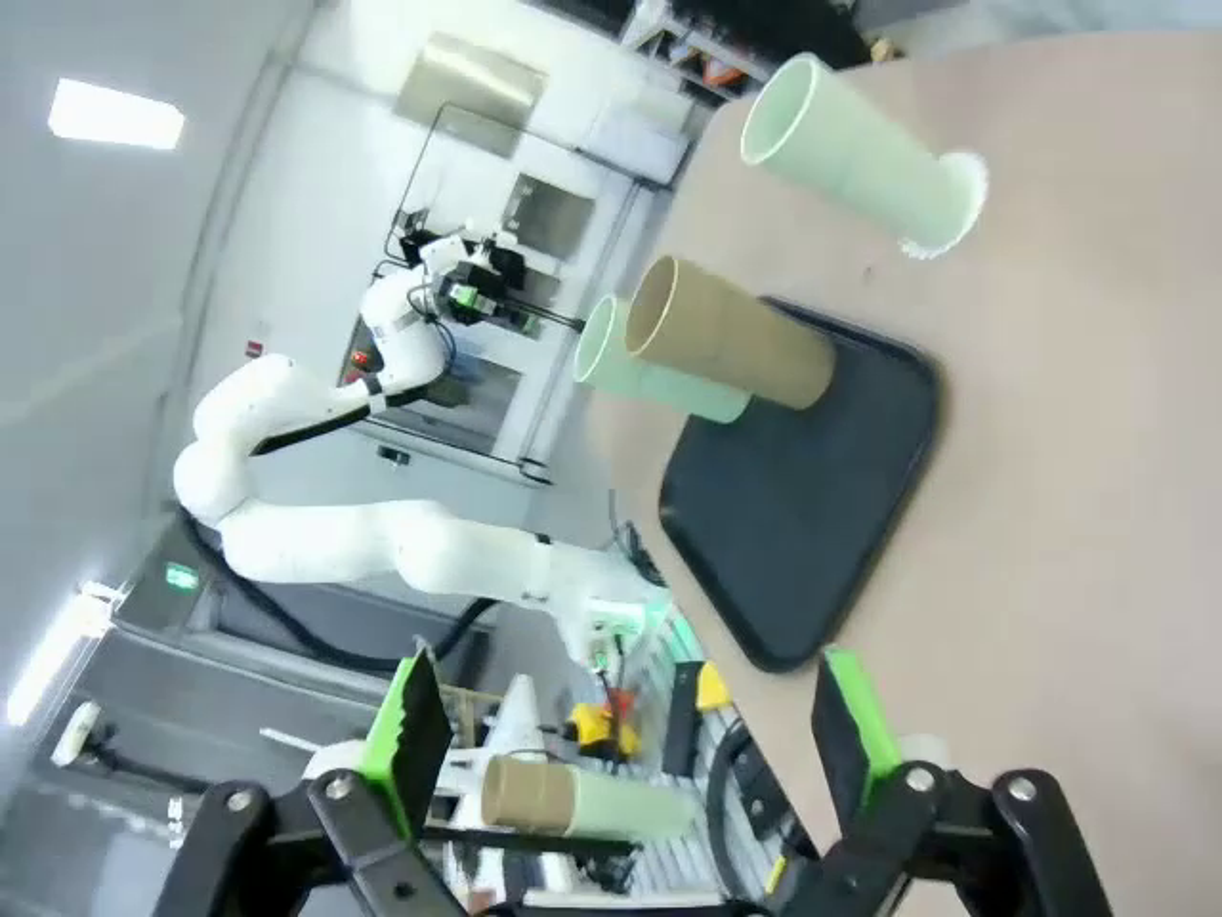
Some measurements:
Express, in the camera's frame, the shift needed to bring the pale green cup located at (604, 363) to the location of the tan cup located at (694, 323): left/right, up/down, forward/back.
[A] 6.7 cm to the right, then 1.1 cm up, then 11.4 cm back
[B] 6.7 cm to the left, then 1.1 cm up, then 11.4 cm back
[A]
Estimate the width of the tan cup located at (694, 323): is it above 20 cm?
[A] No
[B] Yes
[A]
